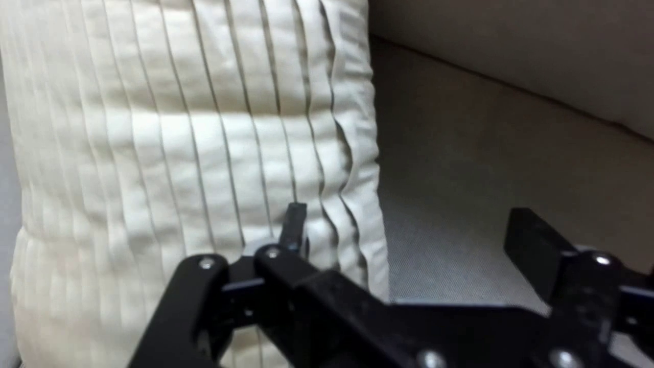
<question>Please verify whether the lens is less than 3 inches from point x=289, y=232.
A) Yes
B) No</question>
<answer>B)</answer>
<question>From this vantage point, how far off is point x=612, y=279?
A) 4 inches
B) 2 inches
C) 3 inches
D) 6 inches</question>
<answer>A)</answer>
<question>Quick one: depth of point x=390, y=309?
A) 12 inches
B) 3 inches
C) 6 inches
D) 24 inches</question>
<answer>B)</answer>
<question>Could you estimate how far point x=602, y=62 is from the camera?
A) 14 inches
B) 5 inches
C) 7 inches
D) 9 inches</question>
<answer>D)</answer>
